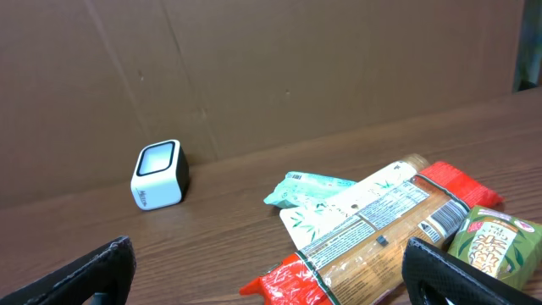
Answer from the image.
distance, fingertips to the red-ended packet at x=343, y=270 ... 18.3 cm
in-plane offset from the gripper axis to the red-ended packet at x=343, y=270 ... right by 6.7 cm, then down by 13.0 cm
